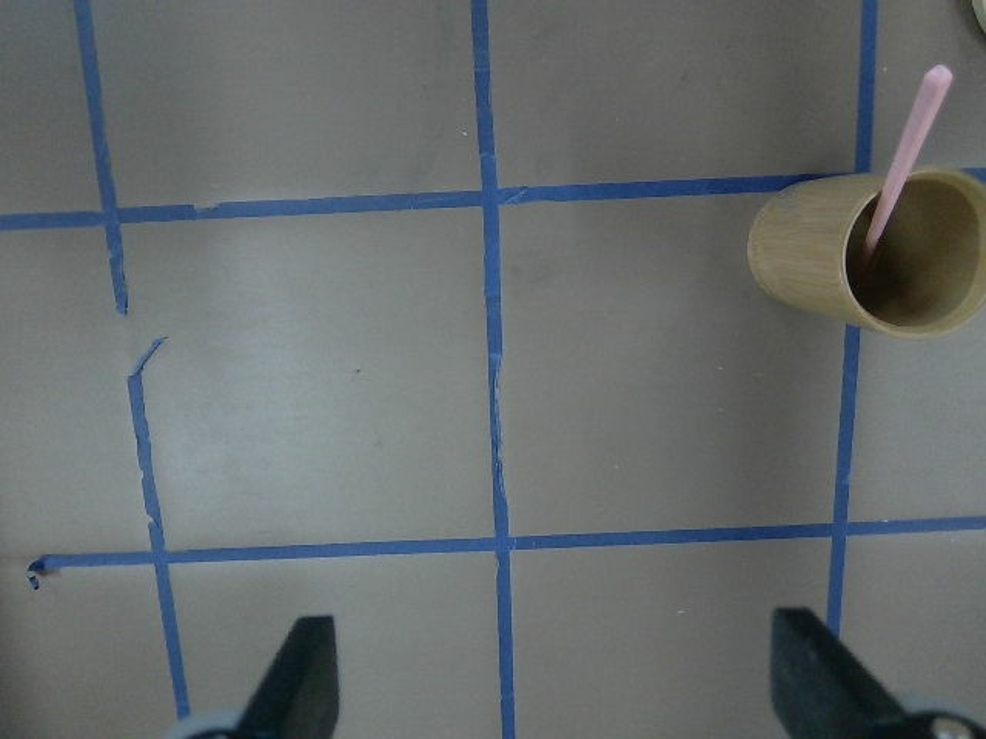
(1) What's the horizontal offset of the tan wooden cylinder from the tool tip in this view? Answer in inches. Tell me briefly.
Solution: 9.0 in right, more or less.
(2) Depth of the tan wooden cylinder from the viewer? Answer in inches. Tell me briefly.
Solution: Close to 15.8 in.
